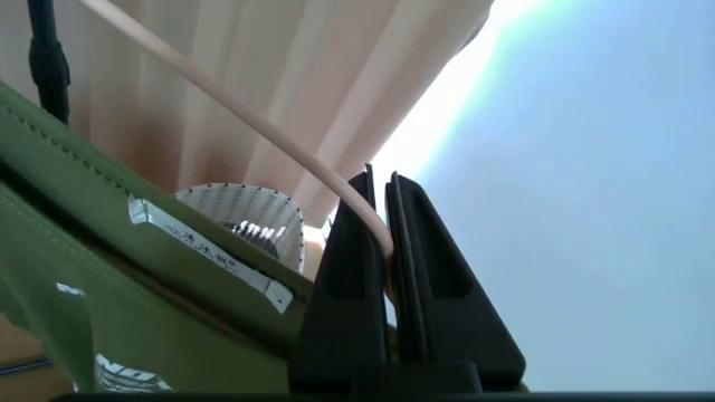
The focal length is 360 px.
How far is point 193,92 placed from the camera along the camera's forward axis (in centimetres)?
74.7

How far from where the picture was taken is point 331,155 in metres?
1.093

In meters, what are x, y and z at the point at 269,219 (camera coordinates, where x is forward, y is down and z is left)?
(0.895, 0.043, 0.207)

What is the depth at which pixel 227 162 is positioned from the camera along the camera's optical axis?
38.31 inches

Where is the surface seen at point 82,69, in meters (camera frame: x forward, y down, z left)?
(0.588, -0.214, 0.442)

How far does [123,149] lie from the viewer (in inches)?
30.61

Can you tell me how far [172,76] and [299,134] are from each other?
0.345 metres

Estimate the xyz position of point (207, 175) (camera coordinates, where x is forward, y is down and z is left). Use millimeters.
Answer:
(985, -70, 398)

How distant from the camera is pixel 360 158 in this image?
1153mm

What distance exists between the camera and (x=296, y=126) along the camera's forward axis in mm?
934

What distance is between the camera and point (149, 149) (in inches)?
31.97

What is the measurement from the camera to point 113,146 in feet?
2.492

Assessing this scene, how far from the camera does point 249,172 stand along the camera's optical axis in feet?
3.454
